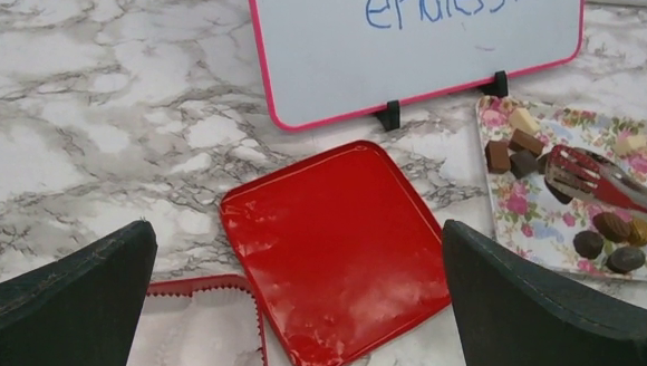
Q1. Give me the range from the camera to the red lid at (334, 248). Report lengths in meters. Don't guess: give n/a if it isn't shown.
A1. 0.447 meters

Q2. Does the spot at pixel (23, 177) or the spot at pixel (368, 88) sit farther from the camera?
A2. the spot at pixel (368, 88)

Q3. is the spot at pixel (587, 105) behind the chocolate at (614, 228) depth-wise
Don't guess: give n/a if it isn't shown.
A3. yes

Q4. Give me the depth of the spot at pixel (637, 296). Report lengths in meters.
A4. 0.484 meters

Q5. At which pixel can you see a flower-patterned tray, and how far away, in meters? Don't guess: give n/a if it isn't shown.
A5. (534, 214), 0.508 meters

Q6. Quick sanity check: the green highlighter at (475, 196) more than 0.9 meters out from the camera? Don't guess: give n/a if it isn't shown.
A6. n/a

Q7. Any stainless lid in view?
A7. no

